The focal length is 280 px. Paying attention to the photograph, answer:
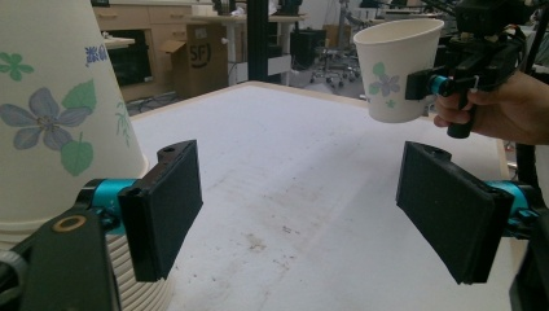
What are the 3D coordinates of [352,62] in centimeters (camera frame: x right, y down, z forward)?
(104.7, -123.9, 376.4)

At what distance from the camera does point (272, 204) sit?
0.274 m

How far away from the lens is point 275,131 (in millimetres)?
432

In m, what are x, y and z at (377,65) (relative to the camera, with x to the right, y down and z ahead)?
(0.090, -0.079, 0.247)

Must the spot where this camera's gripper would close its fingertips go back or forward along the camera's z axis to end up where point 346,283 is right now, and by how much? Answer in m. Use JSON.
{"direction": "forward", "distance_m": 0.083}

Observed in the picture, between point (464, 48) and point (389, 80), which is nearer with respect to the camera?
point (389, 80)

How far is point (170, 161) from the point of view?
8.5cm

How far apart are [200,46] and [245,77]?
53.3cm

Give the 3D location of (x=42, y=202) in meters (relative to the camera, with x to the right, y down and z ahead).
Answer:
(-0.090, 0.018, 0.108)

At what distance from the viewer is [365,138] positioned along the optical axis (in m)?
0.421

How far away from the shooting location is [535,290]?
6.5 centimetres

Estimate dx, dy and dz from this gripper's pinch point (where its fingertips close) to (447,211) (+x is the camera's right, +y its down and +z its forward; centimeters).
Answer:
(4.0, 0.9, -3.4)

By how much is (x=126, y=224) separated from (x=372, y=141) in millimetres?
386

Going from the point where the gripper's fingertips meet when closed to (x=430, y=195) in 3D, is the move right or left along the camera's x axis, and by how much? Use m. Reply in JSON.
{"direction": "right", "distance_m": 0.039}

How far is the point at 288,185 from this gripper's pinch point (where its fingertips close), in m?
0.190

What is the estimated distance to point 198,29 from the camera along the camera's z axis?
94.20 inches

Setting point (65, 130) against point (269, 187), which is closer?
point (65, 130)

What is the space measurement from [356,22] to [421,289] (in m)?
4.193

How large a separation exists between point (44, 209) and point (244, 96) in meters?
0.508

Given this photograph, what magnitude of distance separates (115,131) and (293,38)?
3880mm

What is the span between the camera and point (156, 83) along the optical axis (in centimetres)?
273.7

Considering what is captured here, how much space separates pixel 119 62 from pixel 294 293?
9.189 ft

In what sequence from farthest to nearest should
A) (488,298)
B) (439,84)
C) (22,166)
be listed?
(439,84)
(488,298)
(22,166)

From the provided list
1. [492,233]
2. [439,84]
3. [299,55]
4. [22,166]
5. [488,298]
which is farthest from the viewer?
[299,55]

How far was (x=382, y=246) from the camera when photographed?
0.747 ft

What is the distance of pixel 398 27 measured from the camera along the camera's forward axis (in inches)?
10.89

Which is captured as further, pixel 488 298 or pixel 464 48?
pixel 464 48
